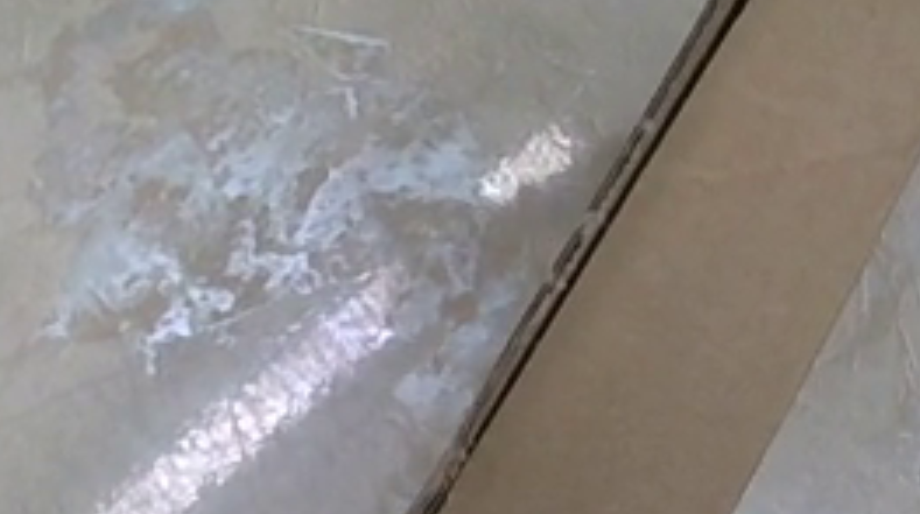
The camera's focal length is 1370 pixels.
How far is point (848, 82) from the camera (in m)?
0.176
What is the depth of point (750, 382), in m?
0.164
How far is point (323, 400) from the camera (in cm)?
29.4
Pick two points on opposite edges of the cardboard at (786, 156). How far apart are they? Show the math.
Actual span ≈ 3.2 cm
Edges: (666, 85), (886, 215)
Span in the image = √((886 − 666)² + (215 − 85)²) = 256 px
